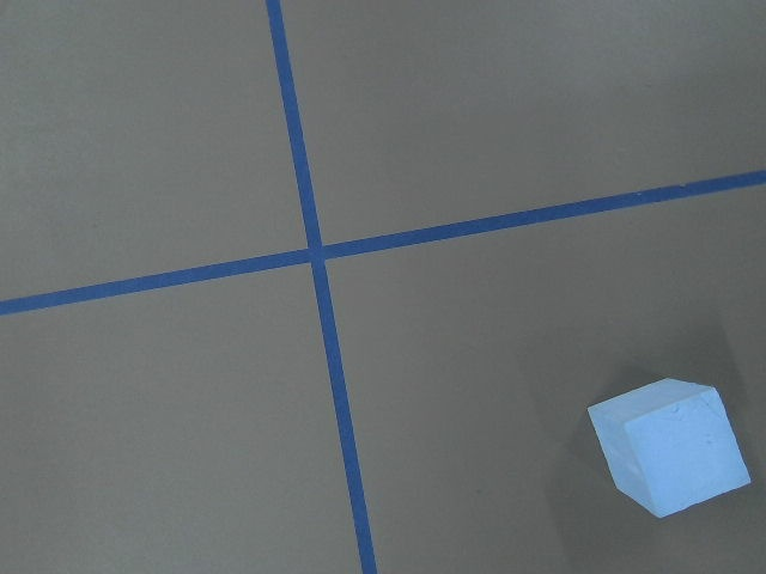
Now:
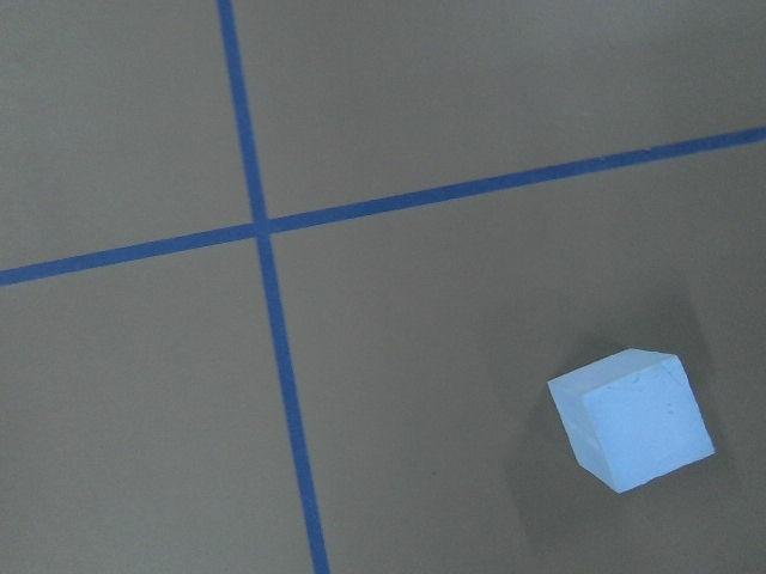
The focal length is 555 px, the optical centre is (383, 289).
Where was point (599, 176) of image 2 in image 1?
[638, 210]
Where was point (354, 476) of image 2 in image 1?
[399, 494]
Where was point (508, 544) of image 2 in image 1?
[545, 565]
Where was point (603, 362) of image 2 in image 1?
[642, 391]
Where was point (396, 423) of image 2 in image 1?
[440, 444]
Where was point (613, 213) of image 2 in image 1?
[651, 246]
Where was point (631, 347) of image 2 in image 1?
[668, 377]
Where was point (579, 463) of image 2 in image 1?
[617, 486]
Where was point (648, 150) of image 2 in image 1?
[685, 186]
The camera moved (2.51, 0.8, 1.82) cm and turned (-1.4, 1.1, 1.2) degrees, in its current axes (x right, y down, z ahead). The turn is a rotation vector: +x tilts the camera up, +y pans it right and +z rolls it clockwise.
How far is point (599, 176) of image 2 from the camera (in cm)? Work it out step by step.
Same point in image 1: (638, 210)
Lens distortion: small
With the camera's turn undone = (638, 210) rotated by (1.4, -1.1, -1.2) degrees = (624, 192)
Parallax in x = 624 - 599 = 25 px
Pixels from centre = 624 - 383 = 241 px
Depth = (focal length * move right - pixels from centre * move ahead) / parallax = (555 * 2.51 - 241 * 1.82) / 25 = (1393.05 - 438.62) / 25 = 954.43 / 25 = 38.2 cm
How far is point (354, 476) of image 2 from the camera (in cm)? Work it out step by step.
Same point in image 1: (399, 494)
Lens distortion: small
With the camera's turn undone = (399, 494) rotated by (1.4, -1.1, -1.2) degrees = (392, 478)
Parallax in x = 392 - 354 = 38 px
Pixels from centre = 392 - 383 = 9 px
Depth = (focal length * move right - pixels from centre * move ahead) / parallax = (555 * 2.51 - 9 * 1.82) / 38 = (1393.05 - 16.38) / 38 = 1376.67 / 38 = 36.2 cm
